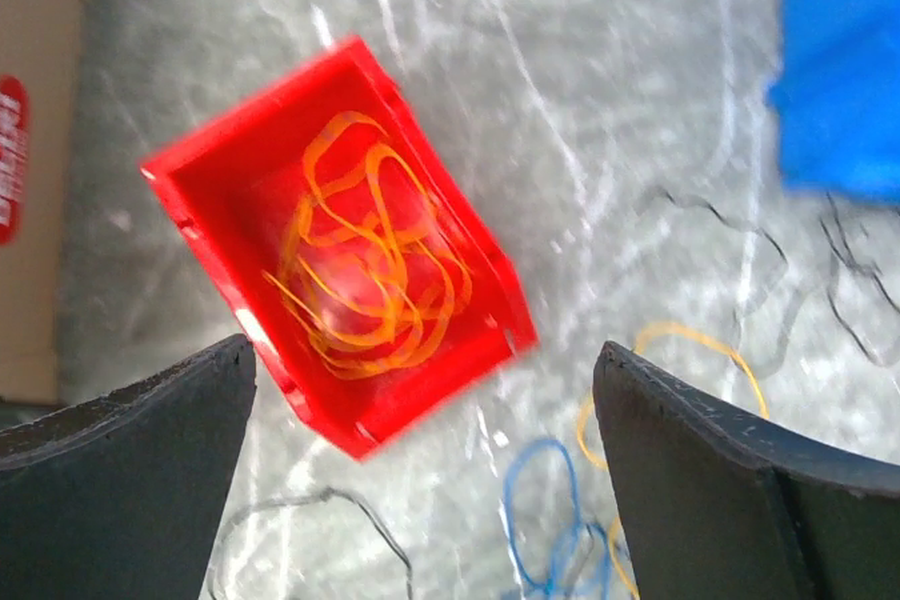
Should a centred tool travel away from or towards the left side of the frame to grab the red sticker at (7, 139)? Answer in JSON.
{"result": "towards"}
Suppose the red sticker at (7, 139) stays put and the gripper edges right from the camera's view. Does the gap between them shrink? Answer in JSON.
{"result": "no"}
